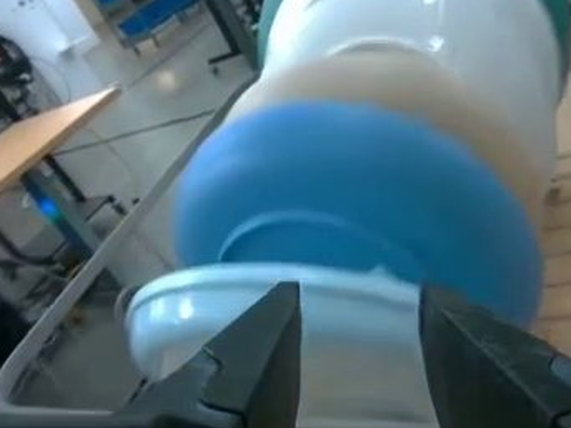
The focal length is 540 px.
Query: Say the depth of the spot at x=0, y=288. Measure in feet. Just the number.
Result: 9.2
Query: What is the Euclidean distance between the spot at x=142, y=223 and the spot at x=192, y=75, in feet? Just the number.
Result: 15.1
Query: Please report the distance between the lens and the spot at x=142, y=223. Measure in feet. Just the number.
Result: 1.3
